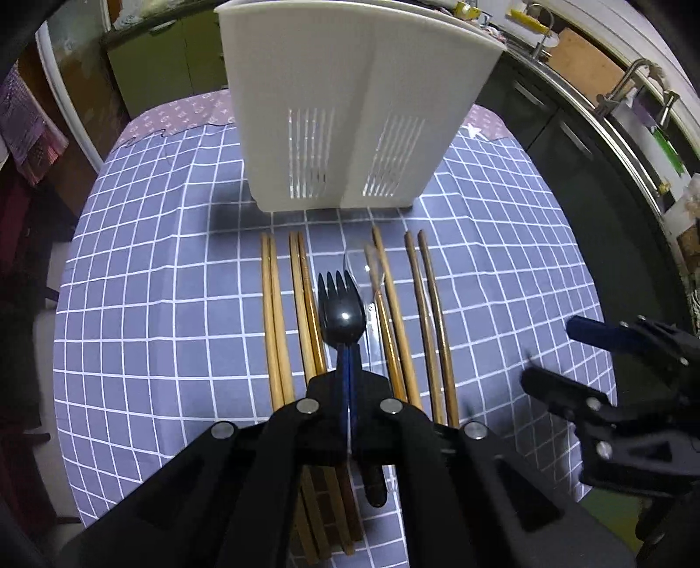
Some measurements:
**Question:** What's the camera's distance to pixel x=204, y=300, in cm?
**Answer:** 17

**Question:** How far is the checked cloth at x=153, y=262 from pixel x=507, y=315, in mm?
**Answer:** 296

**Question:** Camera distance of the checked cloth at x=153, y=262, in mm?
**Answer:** 174

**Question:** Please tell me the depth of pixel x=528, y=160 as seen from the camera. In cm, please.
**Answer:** 30

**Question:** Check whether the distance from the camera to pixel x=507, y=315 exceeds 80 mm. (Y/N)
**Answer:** Y

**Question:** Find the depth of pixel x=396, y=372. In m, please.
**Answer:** 0.17

